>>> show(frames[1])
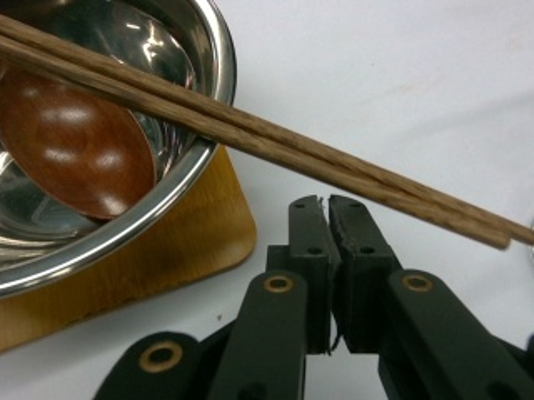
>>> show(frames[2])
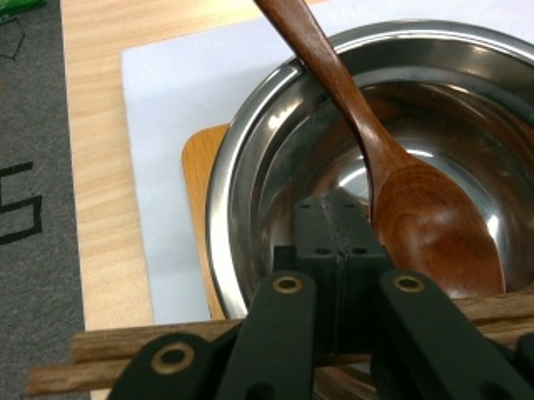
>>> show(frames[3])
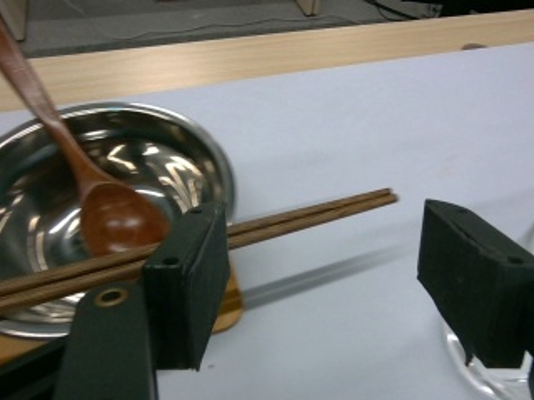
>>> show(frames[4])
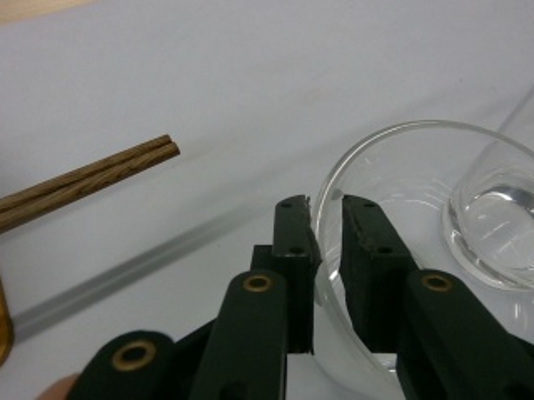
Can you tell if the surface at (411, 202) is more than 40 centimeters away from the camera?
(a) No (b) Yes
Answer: a
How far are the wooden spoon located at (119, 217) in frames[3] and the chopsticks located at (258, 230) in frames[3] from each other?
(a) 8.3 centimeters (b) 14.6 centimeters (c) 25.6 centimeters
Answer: a
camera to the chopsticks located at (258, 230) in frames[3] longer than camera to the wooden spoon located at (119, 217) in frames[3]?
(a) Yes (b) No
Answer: b
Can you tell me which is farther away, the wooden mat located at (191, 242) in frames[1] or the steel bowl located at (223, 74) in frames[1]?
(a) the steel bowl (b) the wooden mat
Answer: b
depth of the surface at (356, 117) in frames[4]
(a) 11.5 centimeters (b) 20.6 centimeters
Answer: b
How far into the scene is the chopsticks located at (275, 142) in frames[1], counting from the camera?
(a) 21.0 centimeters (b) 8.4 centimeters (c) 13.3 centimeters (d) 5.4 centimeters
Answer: b
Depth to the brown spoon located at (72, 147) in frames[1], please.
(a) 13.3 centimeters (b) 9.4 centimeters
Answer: a
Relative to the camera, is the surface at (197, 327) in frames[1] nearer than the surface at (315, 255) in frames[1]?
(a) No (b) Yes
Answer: a
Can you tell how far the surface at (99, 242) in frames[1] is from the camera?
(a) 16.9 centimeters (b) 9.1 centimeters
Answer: b
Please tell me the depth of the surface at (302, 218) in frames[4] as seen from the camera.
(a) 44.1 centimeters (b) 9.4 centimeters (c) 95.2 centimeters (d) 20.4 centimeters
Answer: b
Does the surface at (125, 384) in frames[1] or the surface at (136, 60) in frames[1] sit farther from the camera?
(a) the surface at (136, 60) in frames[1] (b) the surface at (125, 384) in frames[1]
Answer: a
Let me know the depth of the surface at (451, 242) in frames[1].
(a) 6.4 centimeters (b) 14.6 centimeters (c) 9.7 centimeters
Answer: b
